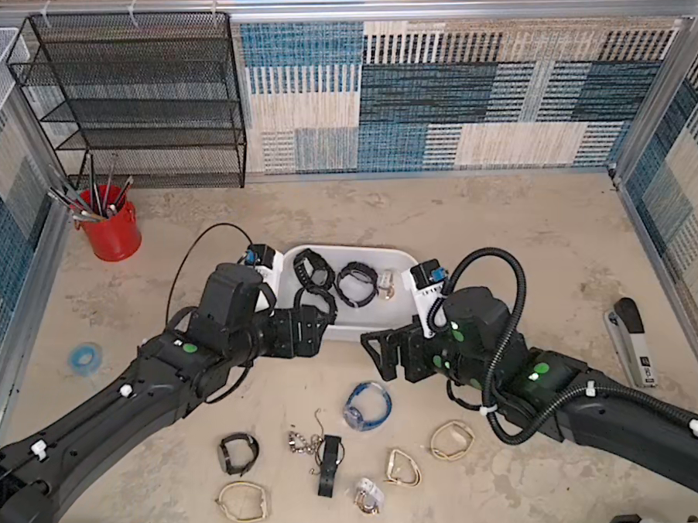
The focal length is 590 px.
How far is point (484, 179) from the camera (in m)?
1.234
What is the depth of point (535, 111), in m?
1.165
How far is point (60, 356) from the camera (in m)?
0.970
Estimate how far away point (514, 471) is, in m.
0.862
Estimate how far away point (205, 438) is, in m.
0.893
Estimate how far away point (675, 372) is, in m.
0.949
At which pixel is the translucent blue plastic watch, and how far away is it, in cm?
(368, 406), 92.0 cm
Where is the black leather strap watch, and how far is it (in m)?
(333, 452), 0.877 m
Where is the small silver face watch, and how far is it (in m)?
(369, 500), 0.792 m
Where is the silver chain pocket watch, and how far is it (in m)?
(297, 443), 0.877 m
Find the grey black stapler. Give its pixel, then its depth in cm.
(625, 321), 96.5 cm
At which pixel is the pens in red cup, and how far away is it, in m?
(97, 208), 1.070 m
